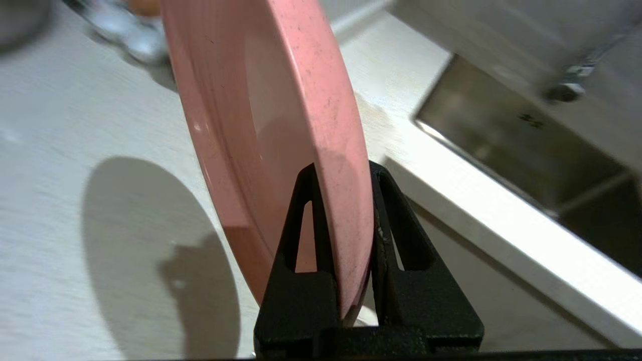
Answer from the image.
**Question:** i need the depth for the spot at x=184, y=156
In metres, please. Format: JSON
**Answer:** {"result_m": 0.339}

